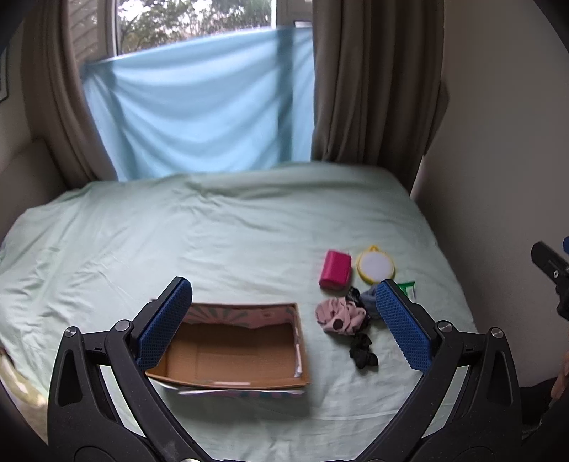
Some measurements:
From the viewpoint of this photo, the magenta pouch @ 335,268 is 54.2 cm away.
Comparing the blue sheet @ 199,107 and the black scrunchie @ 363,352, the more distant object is the blue sheet.
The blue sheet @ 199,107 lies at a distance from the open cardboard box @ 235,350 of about 97.5 cm.
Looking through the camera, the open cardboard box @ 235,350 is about 40.6 cm away.
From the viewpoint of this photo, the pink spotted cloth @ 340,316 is 43.8 cm away.
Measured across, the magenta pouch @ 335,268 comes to 7.6 cm.
